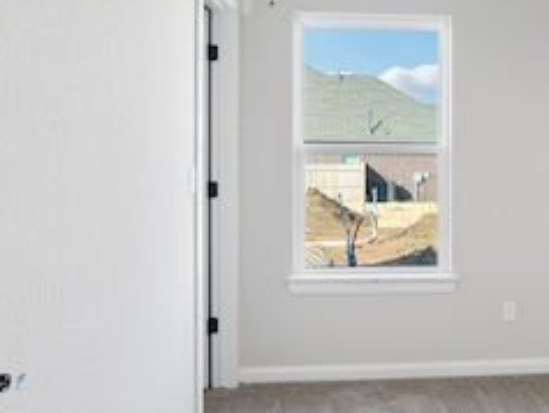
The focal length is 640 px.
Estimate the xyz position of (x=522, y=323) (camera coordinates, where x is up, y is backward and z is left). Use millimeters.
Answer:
(-723, -3736, -1532)

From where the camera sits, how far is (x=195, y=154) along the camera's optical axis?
283 centimetres

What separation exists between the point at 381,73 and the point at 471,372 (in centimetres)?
191

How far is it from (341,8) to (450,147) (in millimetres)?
1058

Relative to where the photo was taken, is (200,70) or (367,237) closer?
(200,70)

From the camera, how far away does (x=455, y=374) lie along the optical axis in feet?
12.4

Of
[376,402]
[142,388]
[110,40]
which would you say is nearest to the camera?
[110,40]

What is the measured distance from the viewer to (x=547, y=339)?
372cm

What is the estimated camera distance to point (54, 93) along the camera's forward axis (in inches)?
61.9

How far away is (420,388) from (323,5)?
230 centimetres

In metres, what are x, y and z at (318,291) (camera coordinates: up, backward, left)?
(-0.50, -3.86, -0.29)

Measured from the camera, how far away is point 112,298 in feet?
6.45

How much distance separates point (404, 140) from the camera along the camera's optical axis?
151 inches

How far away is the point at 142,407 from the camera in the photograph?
7.39 feet

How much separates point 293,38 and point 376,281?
60.2 inches

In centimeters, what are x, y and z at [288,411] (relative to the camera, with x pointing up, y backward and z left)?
(-105, -343, -11)

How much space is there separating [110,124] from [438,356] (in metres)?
2.65

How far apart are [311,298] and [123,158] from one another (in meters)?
2.07

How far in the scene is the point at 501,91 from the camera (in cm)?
366

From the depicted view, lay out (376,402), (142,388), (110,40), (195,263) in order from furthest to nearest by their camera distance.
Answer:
(376,402)
(195,263)
(142,388)
(110,40)

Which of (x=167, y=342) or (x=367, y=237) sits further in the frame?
(x=367, y=237)

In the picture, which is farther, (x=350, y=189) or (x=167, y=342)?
(x=350, y=189)

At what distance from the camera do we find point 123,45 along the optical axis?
2001 millimetres
